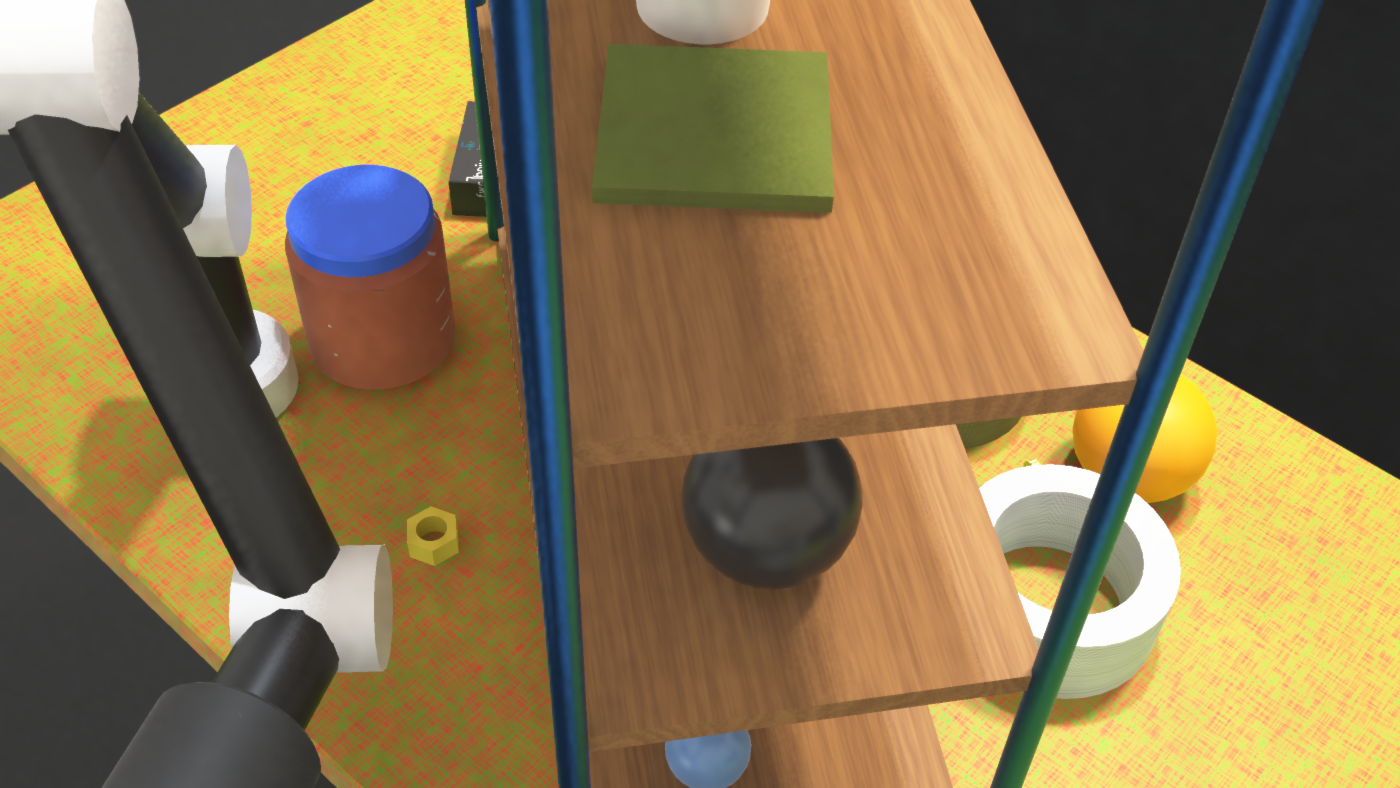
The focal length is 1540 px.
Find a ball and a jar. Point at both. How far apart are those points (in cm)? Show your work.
Ball: pixel (773, 510), depth ≈ 54.8 cm
Jar: pixel (370, 276), depth ≈ 82.6 cm
Offset in the image plane ≈ 22.8 cm
Depth offset = 82.6 - 54.8 = 27.8 cm
Distance = √(offset in the image plane² + depth offset²) = √(22.8² + 27.8²) = 36.0 cm
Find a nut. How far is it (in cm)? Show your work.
Location: (432, 524)
Edges: (430, 507), (434, 565)
Span in pixels = √((434 - 430)² + (565 - 507)²) = 58 px
Physical span ≈ 3.2 cm
Distance from the camera = focal length × physical span / span in pixels = 1540 × 3.2 / 58 = 85.0 cm
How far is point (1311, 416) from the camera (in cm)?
135.0
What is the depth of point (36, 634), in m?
1.735
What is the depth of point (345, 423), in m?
0.875
